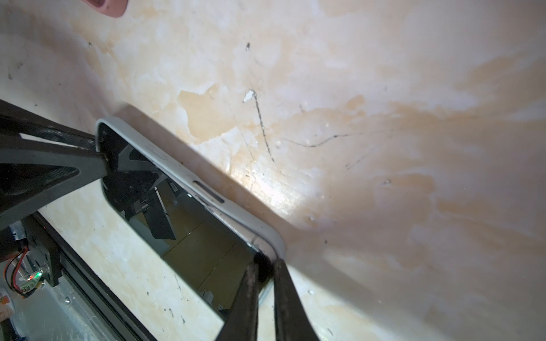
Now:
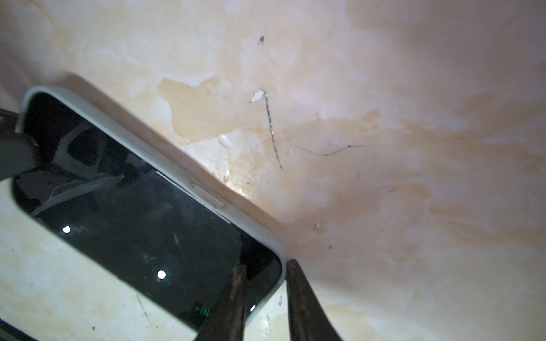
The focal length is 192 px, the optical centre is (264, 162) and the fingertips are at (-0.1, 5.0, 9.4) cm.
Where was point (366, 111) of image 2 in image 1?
[349, 98]
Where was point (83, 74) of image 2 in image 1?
[134, 95]
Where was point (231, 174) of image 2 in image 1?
[232, 168]
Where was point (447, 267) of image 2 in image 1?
[470, 278]
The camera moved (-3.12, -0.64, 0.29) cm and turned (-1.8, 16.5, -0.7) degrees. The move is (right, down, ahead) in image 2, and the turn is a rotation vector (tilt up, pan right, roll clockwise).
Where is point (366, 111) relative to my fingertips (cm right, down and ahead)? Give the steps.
In image 1: (349, 98)
Lens distortion: small
With the camera's turn undone = (349, 98) rotated by (1.8, -16.5, 0.7) degrees = (290, 97)
Shift in x = 290 − 366 = -76 px
Pixels from centre = 290 − 264 = 26 px
Depth = (focal length × move right − pixels from centre × move ahead) / shift = (192 × (-3.12) − 26 × 0.29) / (-76) = (-599.04 − 7.54) / (-76) = -606.58 / (-76) = 8.0 cm
Right of the camera = (x − centre x) × depth / focal length = (366 − 264) × 8.0 / 192 = 4.2 cm
Down from the camera = (y − centre y) × depth / focal length = (111 − 162) × 8.0 / 192 = -2.1 cm
From the fingertips = (right, down, depth) − fingertips = (4.2, -2.1, 8.0) − (-0.1, 5.0, 9.4) = (4.3, -7.1, -1.4) cm
Between the fingers? no
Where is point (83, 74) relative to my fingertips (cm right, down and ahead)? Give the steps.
In image 1: (134, 95)
Lens distortion: small
With the camera's turn undone = (134, 95) rotated by (1.8, -16.5, 0.7) degrees = (28, 64)
Shift in x = 28 − 83 = -55 px
Pixels from centre = 28 − 264 = -236 px
Depth = (focal length × move right − pixels from centre × move ahead) / shift = (192 × (-3.12) − (-236) × 0.29) / (-55) = (-599.04 − (-68.44)) / (-55) = -530.6 / (-55) = 9.6 cm
Right of the camera ≈ -9.2 cm
Down from the camera ≈ -4.1 cm
From the fingertips = (right, down, depth) − fingertips = (-9.2, -4.1, 9.6) − (-0.1, 5.0, 9.4) = (-9.1, -9.1, 0.2) cm
Between the fingers? no
